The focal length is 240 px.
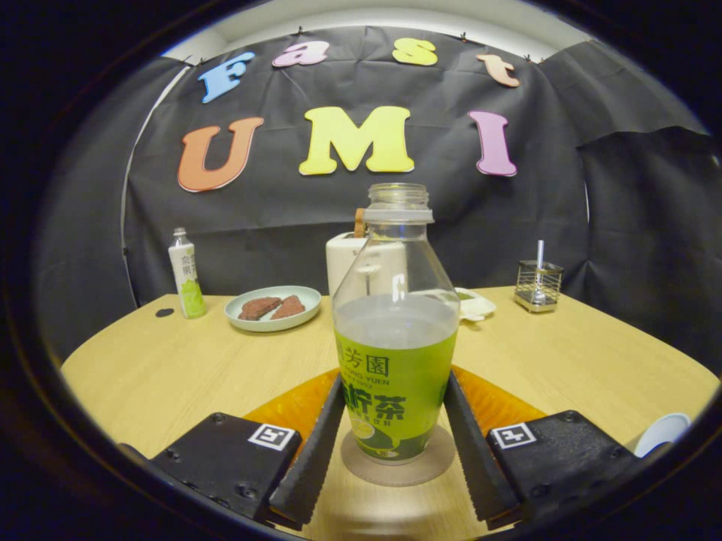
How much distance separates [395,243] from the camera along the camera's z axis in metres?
0.101

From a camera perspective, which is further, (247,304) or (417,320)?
(247,304)

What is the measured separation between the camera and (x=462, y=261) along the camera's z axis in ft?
2.167

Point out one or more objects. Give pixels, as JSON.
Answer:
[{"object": "small bottle", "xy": [185, 274]}, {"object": "counter", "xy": [157, 361]}]

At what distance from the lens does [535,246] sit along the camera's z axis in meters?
0.649

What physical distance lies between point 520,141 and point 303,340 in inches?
36.25

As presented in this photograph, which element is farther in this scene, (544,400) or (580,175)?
(580,175)

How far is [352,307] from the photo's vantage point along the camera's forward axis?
10.0 cm

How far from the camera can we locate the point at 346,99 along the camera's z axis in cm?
57.7

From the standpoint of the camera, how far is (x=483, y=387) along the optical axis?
9.8 cm

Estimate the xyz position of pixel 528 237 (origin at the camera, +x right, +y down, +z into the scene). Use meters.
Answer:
(0.537, -0.128, 0.645)

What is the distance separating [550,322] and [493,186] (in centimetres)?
51.1

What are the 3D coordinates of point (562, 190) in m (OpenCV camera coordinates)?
(0.712, -0.349, 0.603)

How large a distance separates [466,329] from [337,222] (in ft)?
1.470

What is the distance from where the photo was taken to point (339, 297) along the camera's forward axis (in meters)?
0.108

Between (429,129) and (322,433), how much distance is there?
80.1cm

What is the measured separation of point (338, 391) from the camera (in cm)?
11.5

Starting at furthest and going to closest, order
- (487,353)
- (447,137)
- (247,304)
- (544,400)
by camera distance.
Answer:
(447,137), (247,304), (487,353), (544,400)
